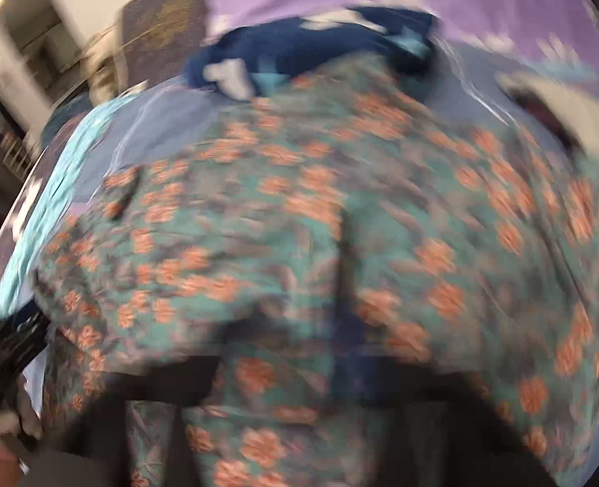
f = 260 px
<question>Estimate depth: the surface at <204, 193>.</question>
<answer>20.2 centimeters.</answer>
<question>What's the camera depth reading for the surface at <301, 287>?</question>
<answer>13.5 centimeters.</answer>
<question>How long would a straight line from the surface at <499, 253> to the surface at <298, 366> be?</question>
<answer>12.8 centimeters.</answer>
<question>In terms of depth, which comes first from the camera: the surface at <201, 194> or the surface at <293, 406>?</question>
<answer>The surface at <293, 406>.</answer>
<question>How far into the scene is the surface at <298, 366>, counting from the camera?</question>
<answer>11.6 centimeters.</answer>
<question>Tell me if the surface at <293, 398> is nearer to the camera than 4.8 centimeters. (Y/N)</question>
<answer>N.</answer>
<question>From the camera, how far is the surface at <499, 253>?</question>
<answer>11.4 centimeters.</answer>
